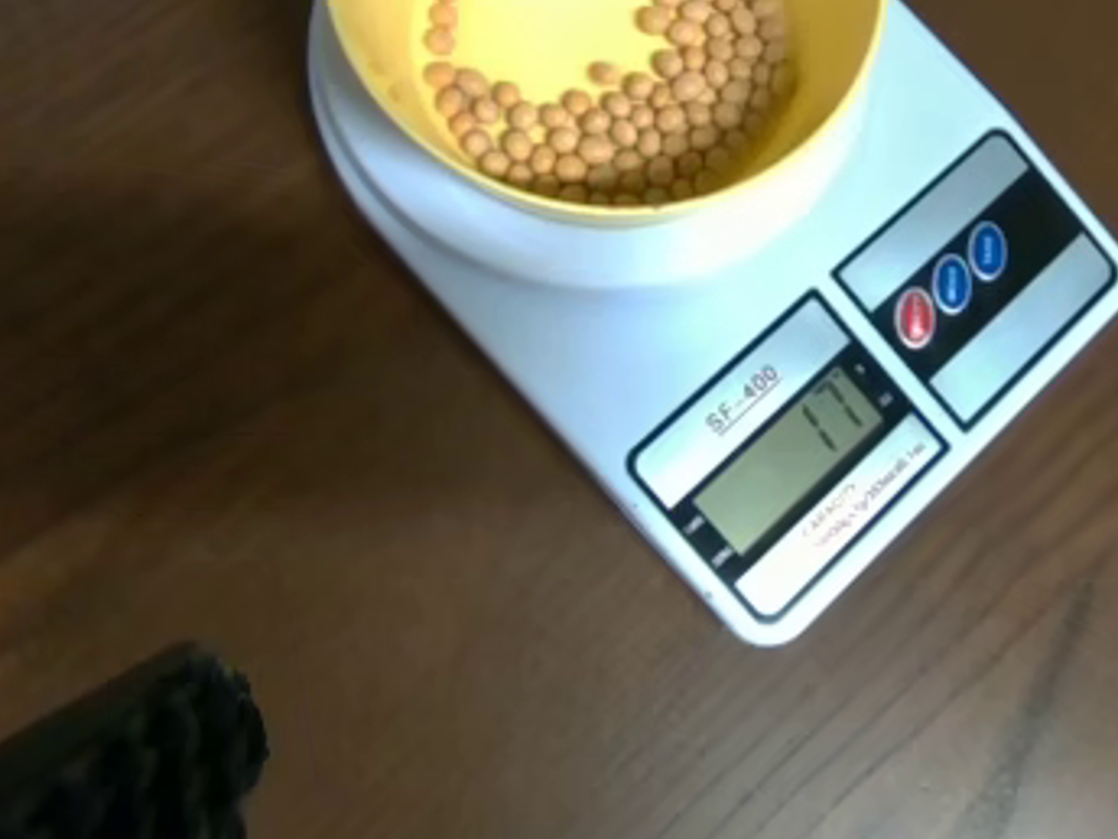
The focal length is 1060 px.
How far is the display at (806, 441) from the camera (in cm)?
27.2
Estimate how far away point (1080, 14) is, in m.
0.332
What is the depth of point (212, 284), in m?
0.275
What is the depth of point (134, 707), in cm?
7.9
